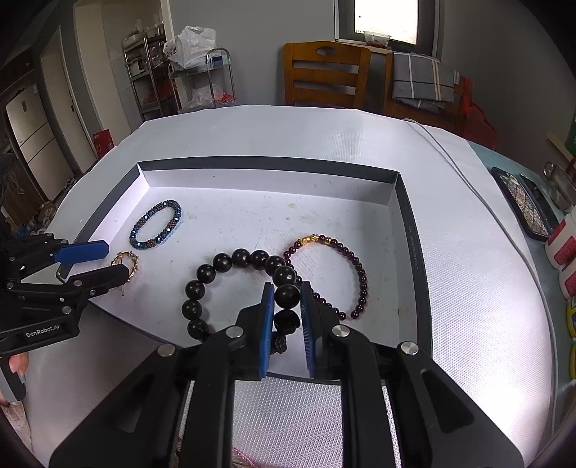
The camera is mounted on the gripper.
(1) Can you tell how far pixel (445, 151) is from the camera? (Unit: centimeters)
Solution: 27.5cm
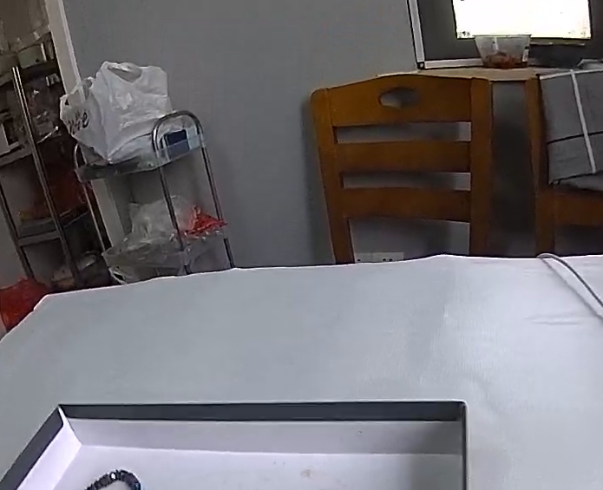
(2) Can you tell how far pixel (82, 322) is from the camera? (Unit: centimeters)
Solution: 59.6cm
